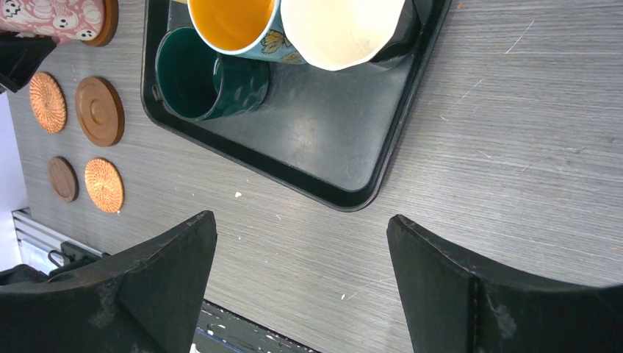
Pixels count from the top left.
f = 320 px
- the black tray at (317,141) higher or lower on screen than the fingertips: Higher.
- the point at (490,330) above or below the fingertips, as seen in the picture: Below.
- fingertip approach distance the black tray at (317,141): 176 millimeters.
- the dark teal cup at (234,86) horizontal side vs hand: Left.
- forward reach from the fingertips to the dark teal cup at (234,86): 184 millimeters.
